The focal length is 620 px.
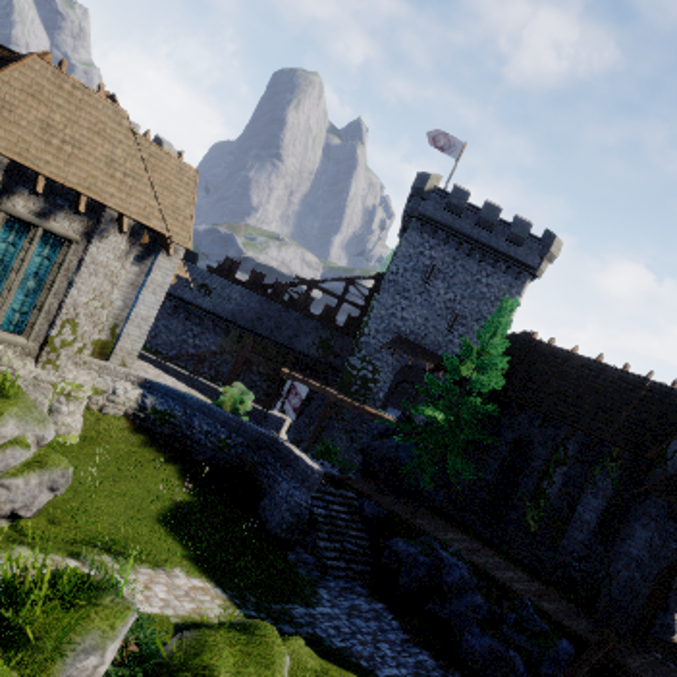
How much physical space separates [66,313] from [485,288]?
102 ft

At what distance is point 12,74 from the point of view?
780 inches

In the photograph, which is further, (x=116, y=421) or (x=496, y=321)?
(x=496, y=321)

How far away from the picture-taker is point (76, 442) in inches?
884

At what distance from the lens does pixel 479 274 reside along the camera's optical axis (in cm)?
4524

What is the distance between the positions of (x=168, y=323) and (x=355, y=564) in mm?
31021

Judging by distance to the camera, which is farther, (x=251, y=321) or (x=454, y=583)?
(x=251, y=321)

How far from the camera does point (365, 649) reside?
51.8ft

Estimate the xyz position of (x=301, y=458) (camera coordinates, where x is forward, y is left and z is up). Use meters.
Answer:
(22.60, 1.23, -4.41)

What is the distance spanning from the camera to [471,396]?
86.7 ft

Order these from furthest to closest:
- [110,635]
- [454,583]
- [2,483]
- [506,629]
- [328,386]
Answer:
[328,386]
[454,583]
[506,629]
[2,483]
[110,635]

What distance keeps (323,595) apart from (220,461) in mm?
7797

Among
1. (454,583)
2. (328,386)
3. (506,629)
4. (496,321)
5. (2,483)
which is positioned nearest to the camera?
(2,483)

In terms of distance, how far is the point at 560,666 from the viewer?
53.7ft

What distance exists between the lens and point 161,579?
49.3 ft

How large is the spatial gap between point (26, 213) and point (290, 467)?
1164 cm

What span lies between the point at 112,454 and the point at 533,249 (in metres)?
33.0

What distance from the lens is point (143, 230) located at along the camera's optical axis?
73.3 ft

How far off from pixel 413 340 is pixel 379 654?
31067 millimetres

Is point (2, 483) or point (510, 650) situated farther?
point (510, 650)

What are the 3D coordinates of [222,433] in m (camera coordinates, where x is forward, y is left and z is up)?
(24.48, 4.33, -3.73)

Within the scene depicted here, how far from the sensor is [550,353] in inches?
1110

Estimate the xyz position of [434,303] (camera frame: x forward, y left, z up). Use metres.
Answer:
(45.34, -7.32, 2.48)
